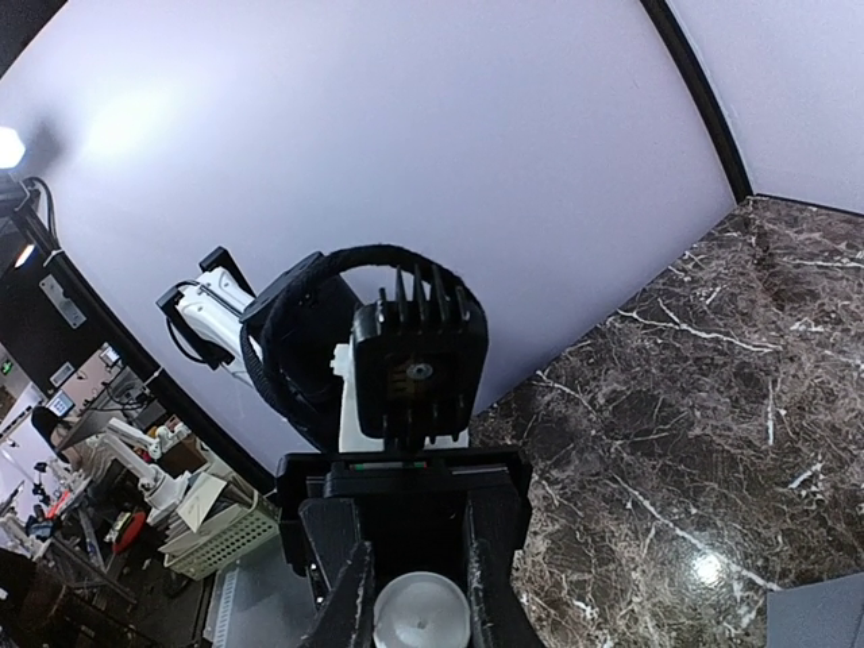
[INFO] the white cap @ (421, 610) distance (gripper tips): 0.016 metres
